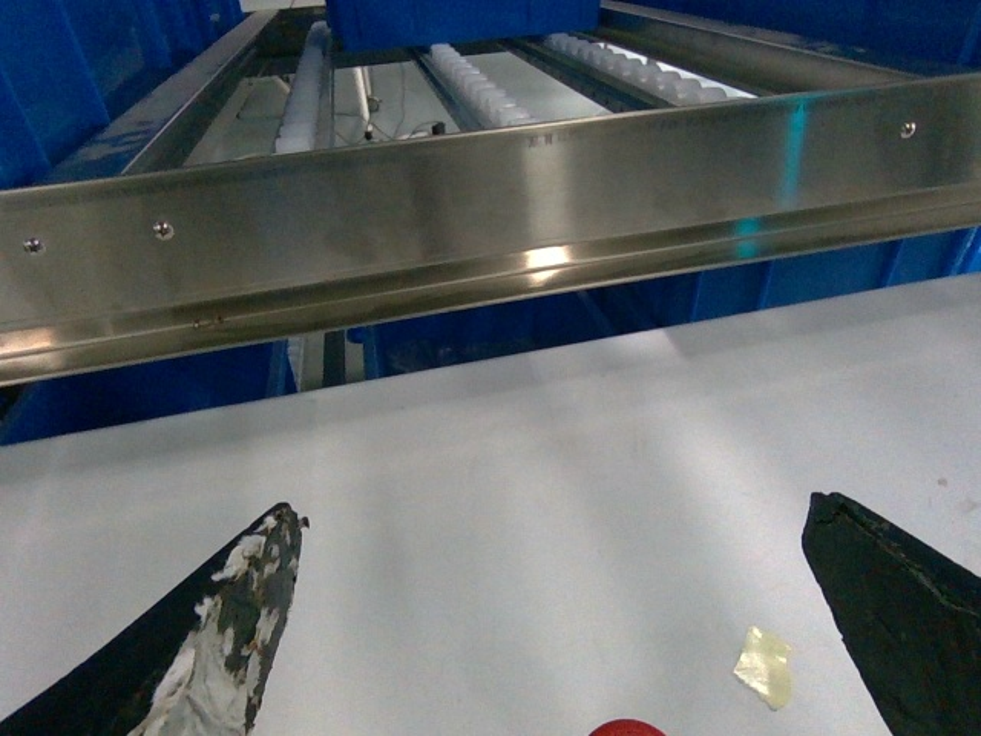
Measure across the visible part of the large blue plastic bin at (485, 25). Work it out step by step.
Physical size ≈ 32.3 cm
Opposite edges: (331, 25), (595, 25)
Apparent size = 595 − 331 = 264 px
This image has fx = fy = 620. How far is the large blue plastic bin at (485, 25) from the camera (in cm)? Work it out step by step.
Distance = focal length × physical size / apparent size = 620 × 32.3 / 264 = 75.9 cm
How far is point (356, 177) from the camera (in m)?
0.299
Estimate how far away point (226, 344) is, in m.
0.338
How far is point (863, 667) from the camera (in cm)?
9.1
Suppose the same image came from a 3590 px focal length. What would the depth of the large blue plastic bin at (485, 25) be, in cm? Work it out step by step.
Distance = focal length × physical size / apparent size = 3590 × 32.3 / 264 = 439.2 cm
